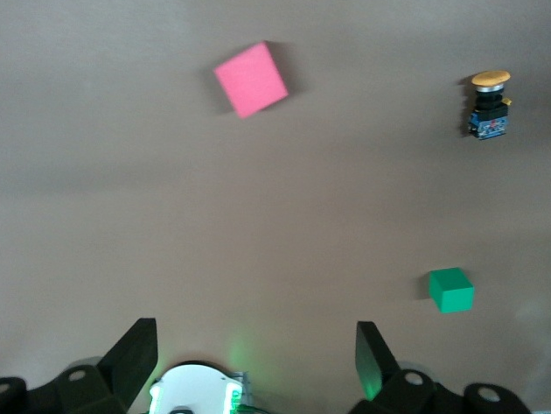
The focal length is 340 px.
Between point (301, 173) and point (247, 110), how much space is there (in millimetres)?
136

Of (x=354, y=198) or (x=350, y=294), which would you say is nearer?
(x=354, y=198)

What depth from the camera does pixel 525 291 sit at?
596 mm

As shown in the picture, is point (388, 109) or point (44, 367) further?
point (44, 367)

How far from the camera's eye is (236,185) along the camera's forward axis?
1.612 ft

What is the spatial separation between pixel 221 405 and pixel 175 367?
117 mm

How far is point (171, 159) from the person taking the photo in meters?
0.472

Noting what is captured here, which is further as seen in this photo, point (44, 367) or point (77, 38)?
point (44, 367)

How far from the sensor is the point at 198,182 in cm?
48.8

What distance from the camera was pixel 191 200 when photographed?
50.2cm

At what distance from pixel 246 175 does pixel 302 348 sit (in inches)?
14.75

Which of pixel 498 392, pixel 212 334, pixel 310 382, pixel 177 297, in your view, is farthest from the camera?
pixel 310 382

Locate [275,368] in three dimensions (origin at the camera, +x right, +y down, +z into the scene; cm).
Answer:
(-0.1, 32.6, 67.9)

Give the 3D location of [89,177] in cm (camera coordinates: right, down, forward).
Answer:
(-26.5, -4.2, 48.2)

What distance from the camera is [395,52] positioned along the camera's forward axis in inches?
16.23

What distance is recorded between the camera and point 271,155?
471 millimetres

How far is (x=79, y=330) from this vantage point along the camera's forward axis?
624 mm

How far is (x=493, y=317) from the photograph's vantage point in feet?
2.045

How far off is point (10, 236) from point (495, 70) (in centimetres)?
72.9

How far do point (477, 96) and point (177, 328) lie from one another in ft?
1.986

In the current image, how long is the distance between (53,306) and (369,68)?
0.641 meters

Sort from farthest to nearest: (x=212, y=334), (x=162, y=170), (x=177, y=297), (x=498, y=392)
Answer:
(x=212, y=334), (x=177, y=297), (x=162, y=170), (x=498, y=392)

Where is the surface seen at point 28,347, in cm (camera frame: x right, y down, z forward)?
(-47.2, 26.7, 64.2)
